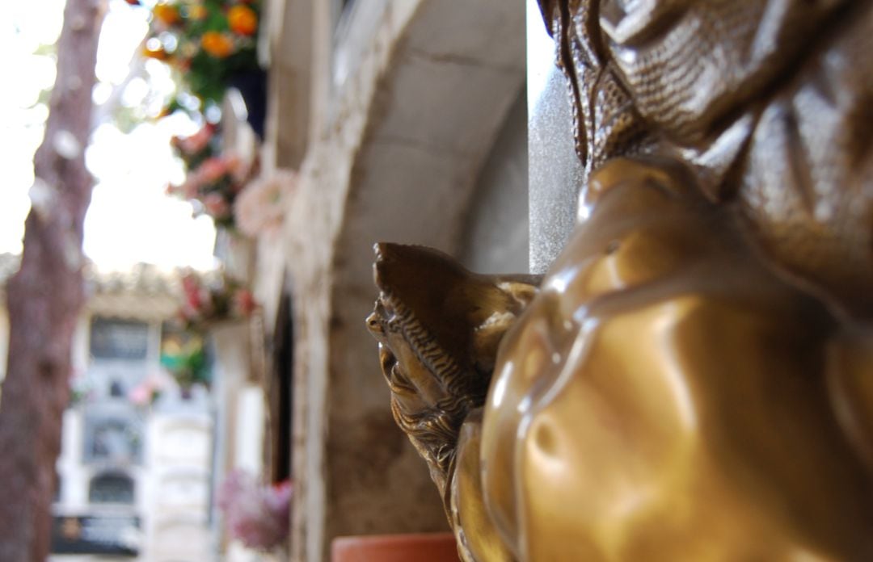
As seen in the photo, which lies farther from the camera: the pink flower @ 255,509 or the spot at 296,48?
spot at 296,48
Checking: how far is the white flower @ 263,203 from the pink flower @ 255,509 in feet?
3.1
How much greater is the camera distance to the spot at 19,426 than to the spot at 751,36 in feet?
8.5
